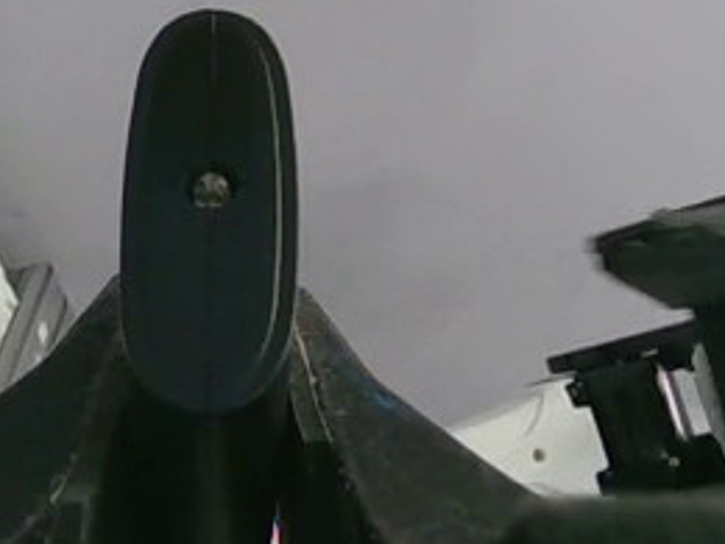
**Question:** How far does the surface at [464, 230] sit from the surface at [199, 99]? Tell me briefly.
**Answer:** Looks like 70.0 cm.

**Question:** What depth would a depth sensor at the camera report for the surface at [402, 352]? Tell me briefly.
**Answer:** 83.4 cm, roughly.

**Question:** Tell me the distance from the viewpoint to the surface at [51, 475]. Tell me briefly.
**Answer:** Looks like 8.0 cm.

**Question:** Tell me which of the surface at [464, 230] and the surface at [151, 138] is more distant from the lens. Tell me briefly.
**Answer:** It would be the surface at [464, 230].

**Question:** Q: distance between the surface at [402, 352] and the surface at [151, 138]? Tell me briefly.
**Answer:** It comes to 74.9 cm.

**Question:** depth from camera for the surface at [188, 472]
Tell me briefly.
**Answer:** 8.9 cm from the camera.

